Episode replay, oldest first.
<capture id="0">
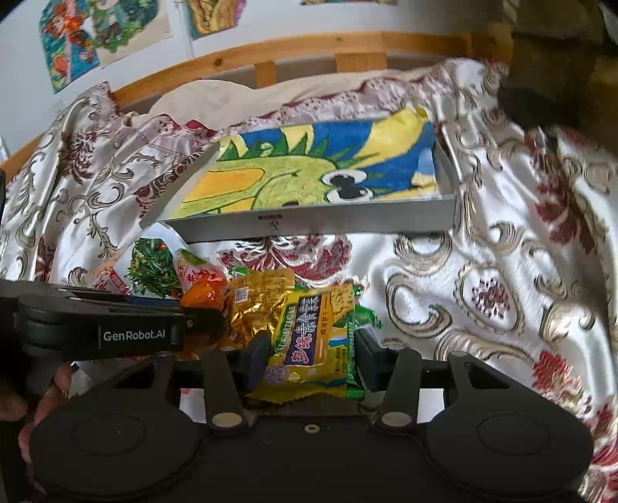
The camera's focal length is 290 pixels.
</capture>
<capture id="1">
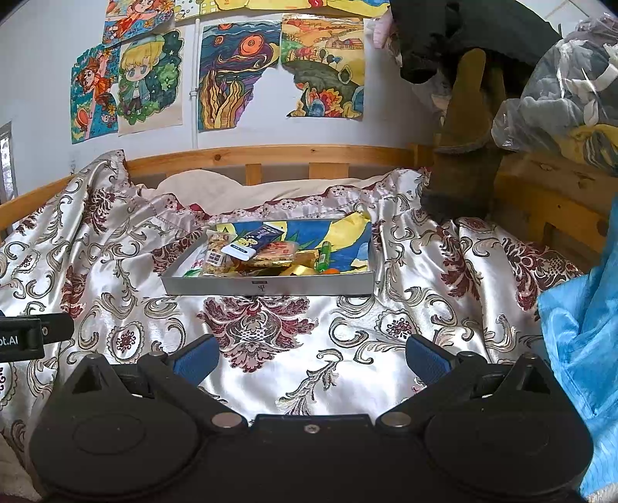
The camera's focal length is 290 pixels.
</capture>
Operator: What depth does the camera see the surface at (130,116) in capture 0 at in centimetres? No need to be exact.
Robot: 53 centimetres.
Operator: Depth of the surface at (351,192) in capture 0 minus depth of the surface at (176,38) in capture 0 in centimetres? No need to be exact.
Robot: -20 centimetres.
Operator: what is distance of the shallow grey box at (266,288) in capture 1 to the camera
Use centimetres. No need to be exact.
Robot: 42 centimetres.
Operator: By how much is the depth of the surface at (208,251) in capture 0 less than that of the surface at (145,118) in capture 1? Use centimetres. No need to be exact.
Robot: 46 centimetres.
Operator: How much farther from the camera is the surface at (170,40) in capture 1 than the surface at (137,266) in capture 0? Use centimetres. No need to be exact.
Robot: 41 centimetres.
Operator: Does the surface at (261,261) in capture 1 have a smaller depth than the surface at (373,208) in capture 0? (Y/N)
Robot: N.
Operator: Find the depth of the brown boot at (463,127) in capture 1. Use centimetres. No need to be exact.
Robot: 42 centimetres.
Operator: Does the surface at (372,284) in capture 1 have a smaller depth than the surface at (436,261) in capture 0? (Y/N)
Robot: N.
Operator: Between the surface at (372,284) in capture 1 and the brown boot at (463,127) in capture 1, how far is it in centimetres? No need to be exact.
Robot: 33 centimetres.
